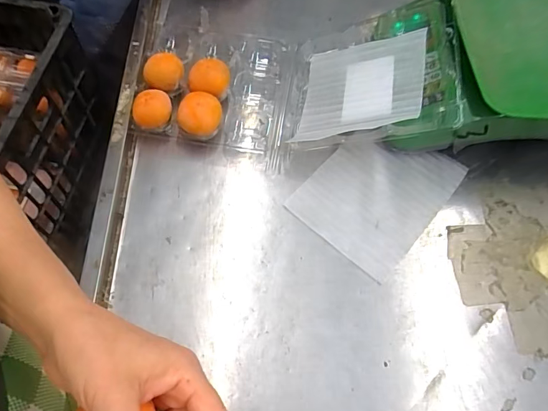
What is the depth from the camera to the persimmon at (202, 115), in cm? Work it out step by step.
Opposite edges: (199, 91), (199, 139)
Actual span across the line of sight ≈ 6.4 cm
Span in pixels = 139 − 91 = 48 px
Focal length ≈ 400 px
Depth = focal length × actual span / span in pixels = 400 × 6.4 / 48 = 53.3 cm
